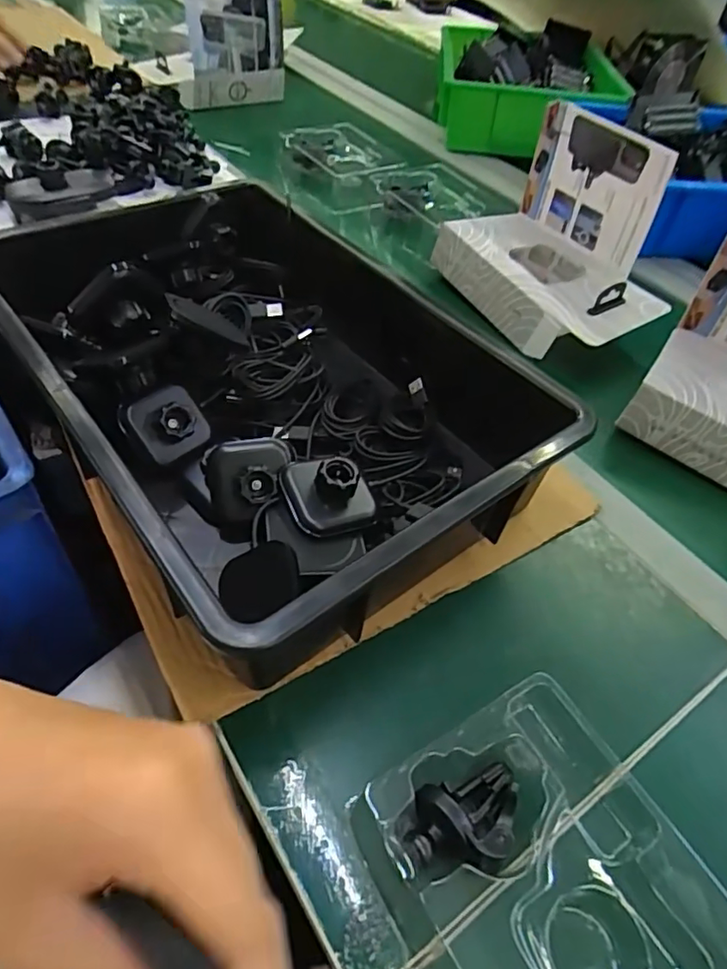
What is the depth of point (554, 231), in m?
0.500
